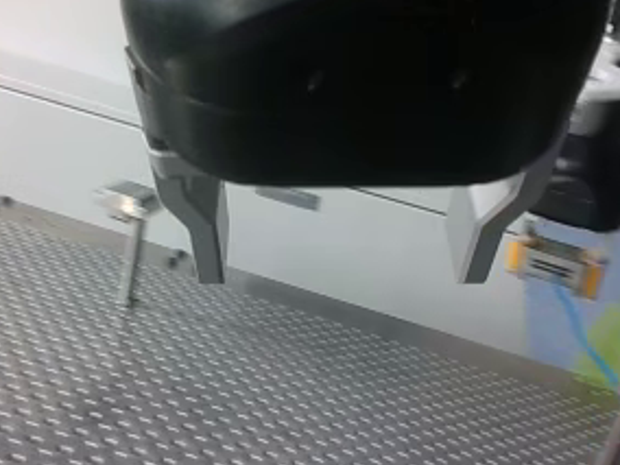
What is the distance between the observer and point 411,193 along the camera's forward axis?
1.167 metres

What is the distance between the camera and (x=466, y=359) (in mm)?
683

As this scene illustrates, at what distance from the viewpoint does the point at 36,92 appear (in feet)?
3.972

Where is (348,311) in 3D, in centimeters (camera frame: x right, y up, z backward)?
(4.1, -8.5, -71.9)

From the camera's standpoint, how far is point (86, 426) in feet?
1.409

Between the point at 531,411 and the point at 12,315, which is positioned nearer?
the point at 12,315

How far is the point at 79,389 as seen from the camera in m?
0.465

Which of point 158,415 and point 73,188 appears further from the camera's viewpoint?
point 73,188

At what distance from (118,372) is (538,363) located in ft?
1.475

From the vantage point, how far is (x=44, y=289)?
588mm

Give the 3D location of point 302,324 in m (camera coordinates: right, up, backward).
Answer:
(-0.008, -0.091, -0.657)

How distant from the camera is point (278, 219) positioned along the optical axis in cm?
119.5

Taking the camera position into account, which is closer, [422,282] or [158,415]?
[158,415]

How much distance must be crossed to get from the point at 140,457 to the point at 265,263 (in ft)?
2.654

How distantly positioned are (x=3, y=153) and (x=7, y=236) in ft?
2.120

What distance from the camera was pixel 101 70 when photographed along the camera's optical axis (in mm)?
1287

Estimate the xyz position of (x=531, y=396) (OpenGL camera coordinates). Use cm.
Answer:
(21.2, -15.7, -64.2)

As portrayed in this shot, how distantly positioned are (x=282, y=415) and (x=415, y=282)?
0.724m

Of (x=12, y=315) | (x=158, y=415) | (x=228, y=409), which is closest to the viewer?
(x=158, y=415)

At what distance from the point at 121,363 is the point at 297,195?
0.701 meters

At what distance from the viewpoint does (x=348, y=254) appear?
1.194 metres

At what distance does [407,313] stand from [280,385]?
0.696 metres

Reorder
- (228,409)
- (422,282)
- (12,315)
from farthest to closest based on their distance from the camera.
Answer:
(422,282), (12,315), (228,409)
